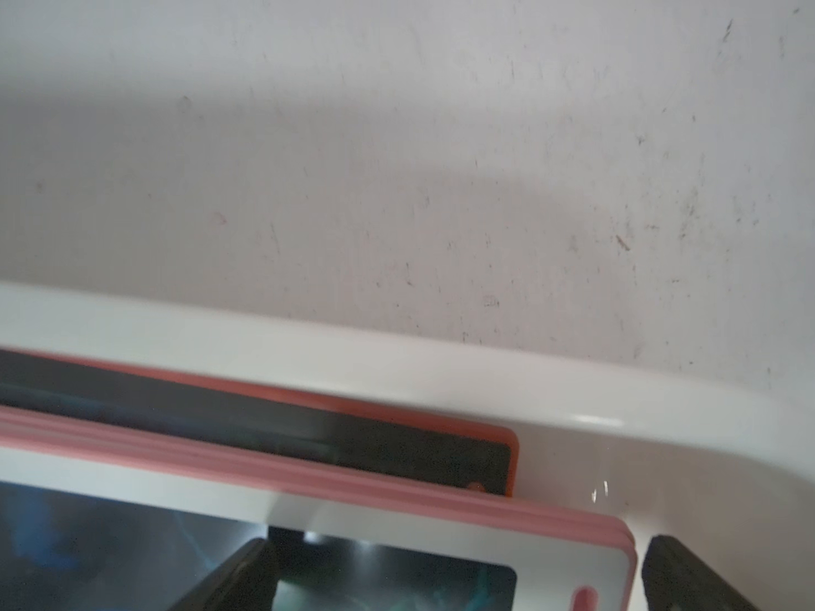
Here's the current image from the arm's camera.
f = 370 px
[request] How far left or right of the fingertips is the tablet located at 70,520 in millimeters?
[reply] 88 mm left
